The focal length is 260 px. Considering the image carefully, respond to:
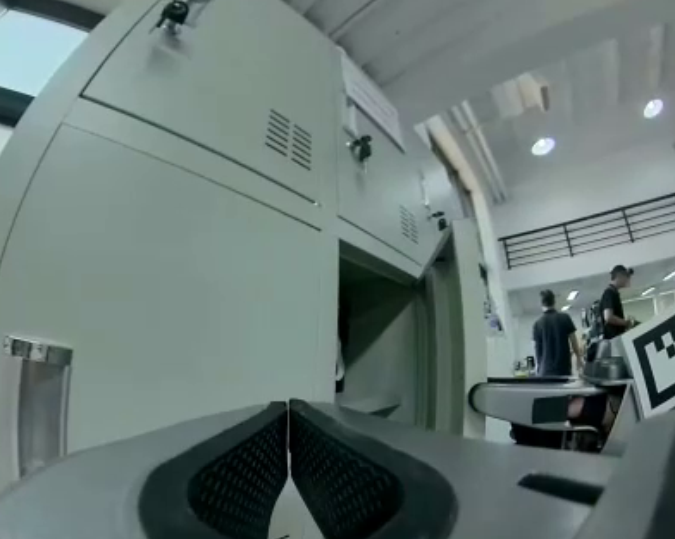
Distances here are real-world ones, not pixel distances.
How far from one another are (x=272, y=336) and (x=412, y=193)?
0.458 meters

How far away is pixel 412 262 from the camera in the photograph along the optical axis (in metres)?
0.473

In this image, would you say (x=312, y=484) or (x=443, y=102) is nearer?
(x=312, y=484)

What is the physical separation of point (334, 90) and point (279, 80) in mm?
141

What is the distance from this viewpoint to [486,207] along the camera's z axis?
5.495 metres

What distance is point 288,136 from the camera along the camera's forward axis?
0.285 meters

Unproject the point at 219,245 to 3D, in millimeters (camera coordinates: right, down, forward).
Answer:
(-93, -20, 192)

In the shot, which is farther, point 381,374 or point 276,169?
point 381,374

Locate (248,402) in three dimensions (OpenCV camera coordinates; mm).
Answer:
(-67, 107, 184)

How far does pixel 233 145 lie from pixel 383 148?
0.349m

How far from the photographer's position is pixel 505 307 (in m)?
4.803

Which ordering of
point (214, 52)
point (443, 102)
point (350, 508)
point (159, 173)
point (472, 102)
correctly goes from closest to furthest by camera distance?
point (350, 508)
point (159, 173)
point (214, 52)
point (443, 102)
point (472, 102)

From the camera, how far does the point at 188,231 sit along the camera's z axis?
17.3 centimetres

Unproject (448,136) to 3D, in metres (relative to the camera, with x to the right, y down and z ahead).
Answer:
(2.014, -2.291, 4.314)

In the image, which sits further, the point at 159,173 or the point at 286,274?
the point at 286,274

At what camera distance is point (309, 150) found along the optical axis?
309 mm

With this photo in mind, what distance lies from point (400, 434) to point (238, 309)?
15.3cm

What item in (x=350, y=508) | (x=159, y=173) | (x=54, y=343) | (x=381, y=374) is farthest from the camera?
(x=381, y=374)

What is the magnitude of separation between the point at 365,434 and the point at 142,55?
324 millimetres

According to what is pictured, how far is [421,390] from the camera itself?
1.456 feet

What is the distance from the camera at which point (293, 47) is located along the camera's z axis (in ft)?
1.140

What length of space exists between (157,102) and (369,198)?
0.307 meters

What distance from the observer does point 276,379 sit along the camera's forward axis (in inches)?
8.23
